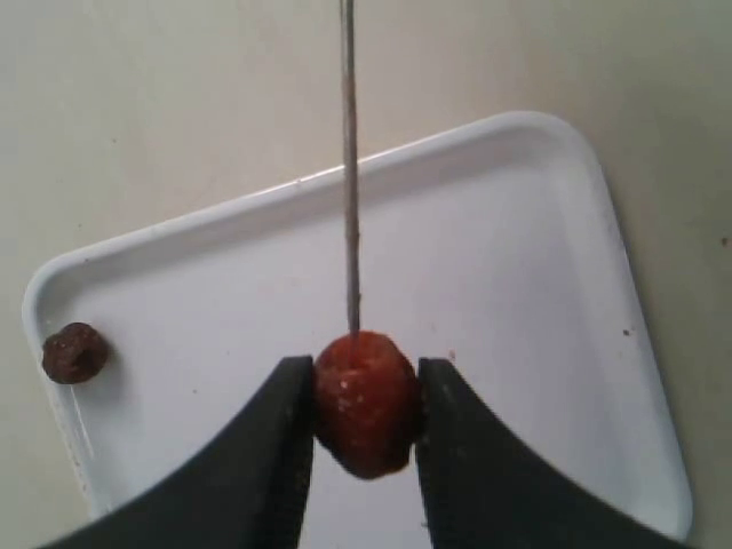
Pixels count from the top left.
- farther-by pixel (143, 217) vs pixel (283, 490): 17.2 centimetres.
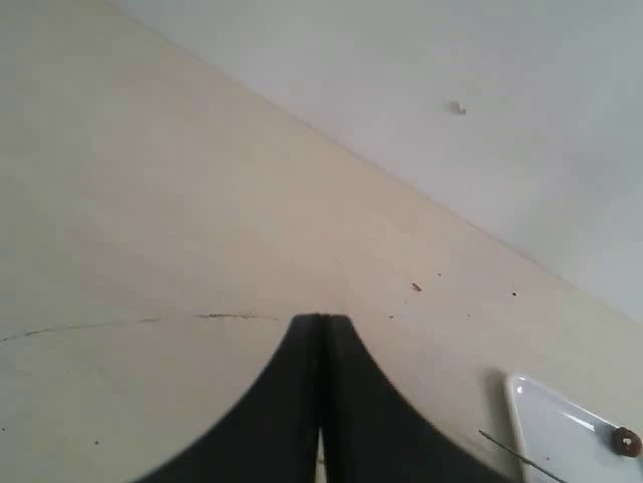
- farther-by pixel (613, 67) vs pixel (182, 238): 14.9 centimetres.
